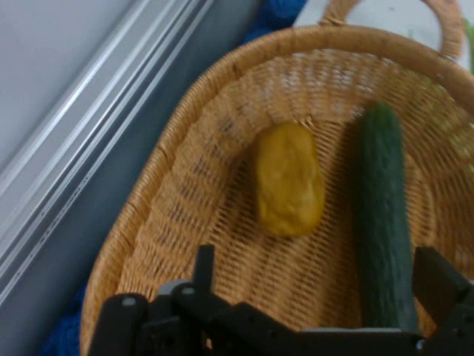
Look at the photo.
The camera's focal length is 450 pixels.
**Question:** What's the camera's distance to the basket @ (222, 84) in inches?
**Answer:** 14.2 inches.

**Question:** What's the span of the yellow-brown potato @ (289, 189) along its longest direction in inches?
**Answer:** 3.5 inches.

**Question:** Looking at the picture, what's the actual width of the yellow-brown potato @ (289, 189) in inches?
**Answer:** 2.1 inches.

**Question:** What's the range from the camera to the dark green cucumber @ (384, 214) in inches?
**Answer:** 13.0 inches.

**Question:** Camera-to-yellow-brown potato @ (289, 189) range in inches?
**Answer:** 13.0 inches.

